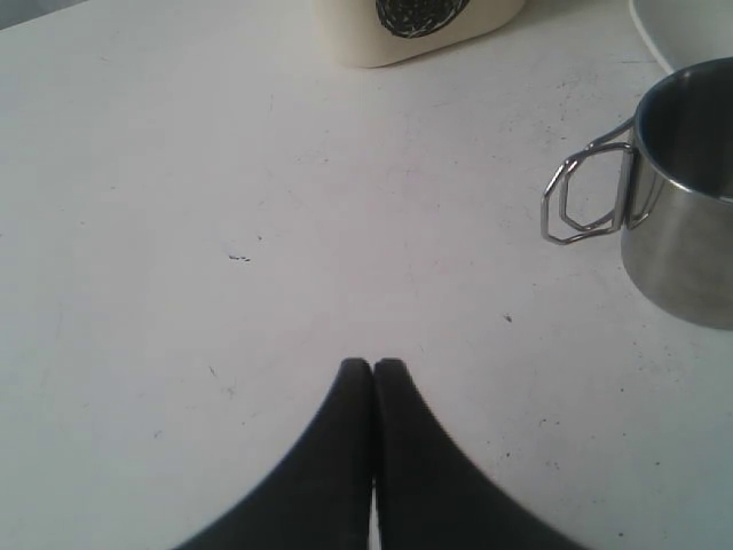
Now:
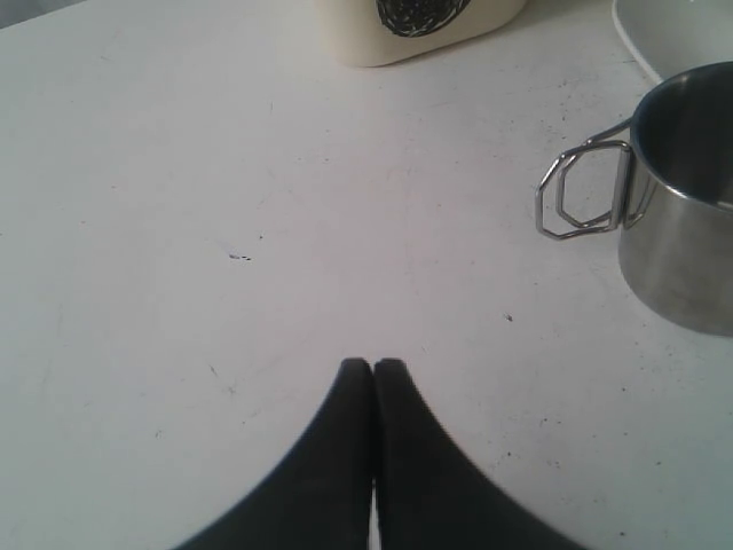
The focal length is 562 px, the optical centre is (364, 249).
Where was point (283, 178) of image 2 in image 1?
[282, 178]
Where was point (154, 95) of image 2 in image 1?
[153, 96]
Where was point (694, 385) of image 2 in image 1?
[695, 385]
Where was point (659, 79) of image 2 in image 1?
[658, 79]
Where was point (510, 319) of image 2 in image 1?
[509, 319]
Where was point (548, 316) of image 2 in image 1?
[547, 317]
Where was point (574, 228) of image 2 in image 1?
[577, 232]
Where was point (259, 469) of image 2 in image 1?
[258, 470]
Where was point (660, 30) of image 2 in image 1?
[660, 30]
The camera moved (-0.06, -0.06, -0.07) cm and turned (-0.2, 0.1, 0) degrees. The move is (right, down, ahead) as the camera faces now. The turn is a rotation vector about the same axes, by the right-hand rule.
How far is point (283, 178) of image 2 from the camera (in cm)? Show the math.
Same point in image 1: (282, 178)
Lens distortion: small
Without the rotation = (282, 178) rotated by (0.2, -0.1, 0) degrees = (281, 176)
Disparity in x = 281 − 283 = -2 px, too small to triangulate
Depth by eye ≈ 35.5 cm
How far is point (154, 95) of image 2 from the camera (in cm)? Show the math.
Same point in image 1: (153, 96)
Lens distortion: small
Without the rotation = (153, 96) rotated by (0.2, -0.1, 0) degrees = (152, 94)
Disparity in x = 152 − 154 = -2 px, too small to triangulate
Depth by eye ≈ 45.7 cm
